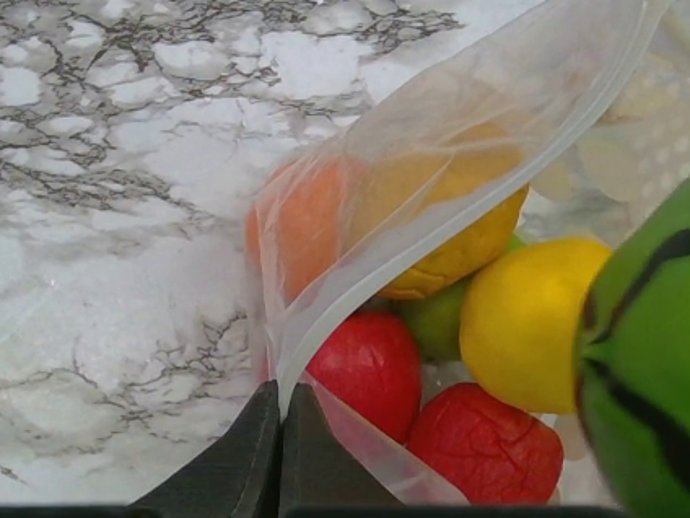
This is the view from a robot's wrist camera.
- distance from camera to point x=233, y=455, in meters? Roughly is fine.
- 0.09 m
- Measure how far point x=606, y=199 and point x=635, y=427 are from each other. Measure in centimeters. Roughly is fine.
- 33 cm
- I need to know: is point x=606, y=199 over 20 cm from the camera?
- yep
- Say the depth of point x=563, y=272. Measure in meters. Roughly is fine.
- 0.25 m
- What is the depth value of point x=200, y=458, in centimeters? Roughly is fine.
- 9 cm
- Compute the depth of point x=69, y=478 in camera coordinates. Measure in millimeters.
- 292 mm
